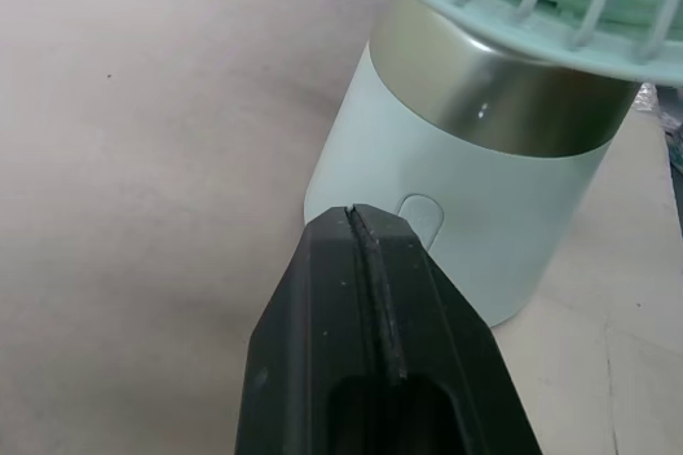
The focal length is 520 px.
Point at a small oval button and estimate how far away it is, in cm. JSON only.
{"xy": [424, 219], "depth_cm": 13.0}
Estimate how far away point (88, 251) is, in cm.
14.4
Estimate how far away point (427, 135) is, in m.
0.121
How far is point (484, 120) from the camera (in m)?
0.114
